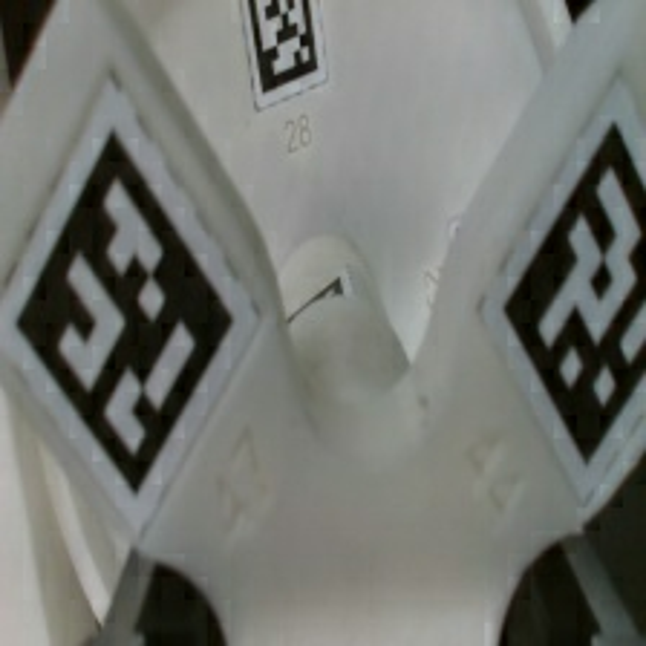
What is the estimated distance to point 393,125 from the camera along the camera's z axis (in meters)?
0.166

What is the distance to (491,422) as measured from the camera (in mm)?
62

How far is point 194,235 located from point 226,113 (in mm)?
117

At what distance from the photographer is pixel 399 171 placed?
168 millimetres

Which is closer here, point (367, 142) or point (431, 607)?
point (431, 607)

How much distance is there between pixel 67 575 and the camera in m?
0.171

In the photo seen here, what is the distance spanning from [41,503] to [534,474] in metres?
0.164

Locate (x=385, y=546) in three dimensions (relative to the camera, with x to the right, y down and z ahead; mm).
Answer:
(8, 19, 66)

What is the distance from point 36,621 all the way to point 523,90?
0.203 meters

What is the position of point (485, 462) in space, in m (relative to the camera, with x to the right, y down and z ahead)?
(0.022, 0.011, 0.063)

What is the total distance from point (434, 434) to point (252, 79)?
12.0cm

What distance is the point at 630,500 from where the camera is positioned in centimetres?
19.9

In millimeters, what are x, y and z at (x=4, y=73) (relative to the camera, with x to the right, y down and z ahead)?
(-108, -46, 152)

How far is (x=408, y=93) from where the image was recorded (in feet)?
0.539

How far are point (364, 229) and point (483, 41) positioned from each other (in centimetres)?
5.6

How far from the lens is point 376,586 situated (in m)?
0.067

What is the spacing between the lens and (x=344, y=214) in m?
0.169

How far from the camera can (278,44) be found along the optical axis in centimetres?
15.9

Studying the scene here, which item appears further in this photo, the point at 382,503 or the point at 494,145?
the point at 494,145

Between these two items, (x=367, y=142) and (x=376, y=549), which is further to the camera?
(x=367, y=142)

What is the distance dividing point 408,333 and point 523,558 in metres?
0.099
